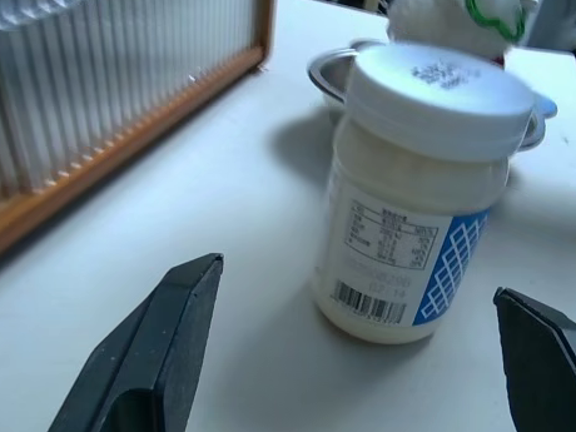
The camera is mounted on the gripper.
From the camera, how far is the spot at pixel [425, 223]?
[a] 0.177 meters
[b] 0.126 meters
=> [a]
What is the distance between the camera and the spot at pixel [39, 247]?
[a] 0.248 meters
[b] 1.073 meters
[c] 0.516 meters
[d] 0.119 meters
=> [a]
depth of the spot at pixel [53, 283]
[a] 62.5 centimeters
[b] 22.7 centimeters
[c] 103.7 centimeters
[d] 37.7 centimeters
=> [b]
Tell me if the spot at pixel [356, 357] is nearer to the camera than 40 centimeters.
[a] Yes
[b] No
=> [a]
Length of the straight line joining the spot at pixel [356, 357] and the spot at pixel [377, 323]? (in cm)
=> 1.8 centimeters
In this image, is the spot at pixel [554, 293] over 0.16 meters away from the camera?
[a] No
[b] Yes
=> [b]
